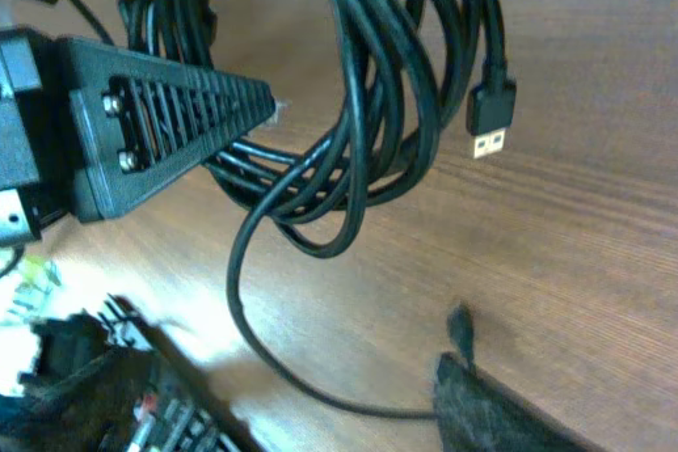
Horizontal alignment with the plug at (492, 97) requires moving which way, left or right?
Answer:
Right.
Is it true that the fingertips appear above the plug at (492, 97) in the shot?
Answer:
No.
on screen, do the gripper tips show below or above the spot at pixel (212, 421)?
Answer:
Above.
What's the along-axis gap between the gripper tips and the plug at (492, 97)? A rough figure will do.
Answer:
9 centimetres.
